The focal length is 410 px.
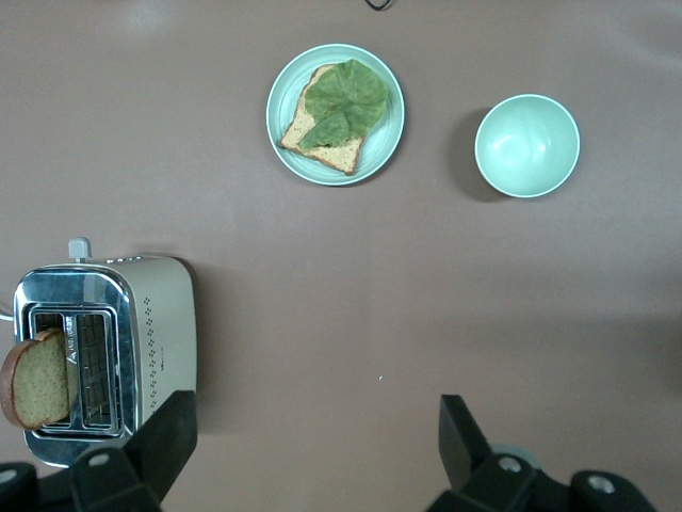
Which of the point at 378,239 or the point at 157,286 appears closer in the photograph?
the point at 157,286

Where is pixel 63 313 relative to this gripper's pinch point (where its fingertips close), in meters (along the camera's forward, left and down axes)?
(0.314, 0.318, -0.001)

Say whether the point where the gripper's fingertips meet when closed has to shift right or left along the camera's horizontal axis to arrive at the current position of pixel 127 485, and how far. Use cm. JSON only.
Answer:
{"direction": "left", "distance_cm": 3.9}

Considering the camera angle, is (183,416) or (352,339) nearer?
(183,416)

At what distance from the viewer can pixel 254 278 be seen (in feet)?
2.108

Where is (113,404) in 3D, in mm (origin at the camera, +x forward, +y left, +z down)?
(494, 279, 174)

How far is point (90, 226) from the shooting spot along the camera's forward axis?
658 mm

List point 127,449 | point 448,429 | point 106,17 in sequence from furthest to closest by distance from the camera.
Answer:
1. point 106,17
2. point 448,429
3. point 127,449

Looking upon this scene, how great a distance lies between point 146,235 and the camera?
651mm

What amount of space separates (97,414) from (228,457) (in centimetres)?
24.2

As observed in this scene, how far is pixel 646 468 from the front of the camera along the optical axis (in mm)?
613

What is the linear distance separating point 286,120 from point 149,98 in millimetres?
222

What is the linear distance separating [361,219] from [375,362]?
0.220 m

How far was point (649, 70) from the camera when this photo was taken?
57.3 centimetres

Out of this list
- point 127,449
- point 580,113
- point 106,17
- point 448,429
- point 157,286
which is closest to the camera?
point 127,449

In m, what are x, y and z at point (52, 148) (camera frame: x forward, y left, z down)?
(0.653, 0.465, -0.178)

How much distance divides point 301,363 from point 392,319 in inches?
6.26

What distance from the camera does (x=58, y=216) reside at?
2.167 ft

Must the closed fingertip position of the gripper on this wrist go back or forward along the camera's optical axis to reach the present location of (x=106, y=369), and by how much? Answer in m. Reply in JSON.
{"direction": "forward", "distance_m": 0.341}

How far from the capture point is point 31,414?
1.514 feet

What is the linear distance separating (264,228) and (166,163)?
185 mm

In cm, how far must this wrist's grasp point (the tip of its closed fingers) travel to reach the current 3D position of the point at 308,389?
50.6

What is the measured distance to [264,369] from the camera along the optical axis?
65.2cm

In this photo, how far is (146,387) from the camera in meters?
0.504

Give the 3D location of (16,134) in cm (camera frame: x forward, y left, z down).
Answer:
(65.6, 52.5, -20.1)

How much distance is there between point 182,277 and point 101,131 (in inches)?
10.62

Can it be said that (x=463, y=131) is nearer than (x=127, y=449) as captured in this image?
No
